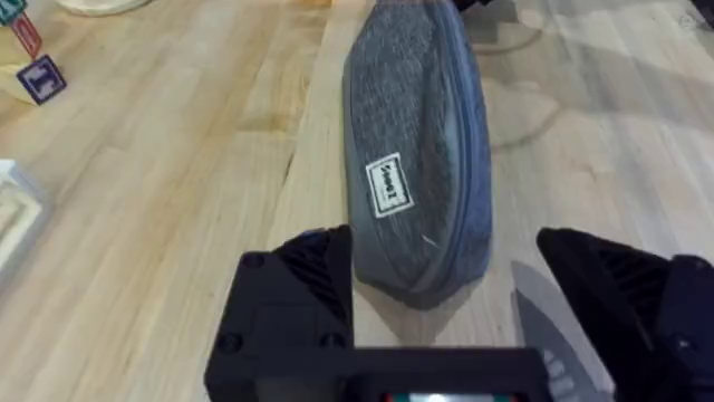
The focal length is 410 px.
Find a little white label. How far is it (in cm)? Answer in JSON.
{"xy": [393, 200], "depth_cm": 20.7}
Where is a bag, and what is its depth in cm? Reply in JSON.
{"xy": [417, 158], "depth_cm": 19.1}
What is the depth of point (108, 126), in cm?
30.1
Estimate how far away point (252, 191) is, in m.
0.266
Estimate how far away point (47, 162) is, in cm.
27.8
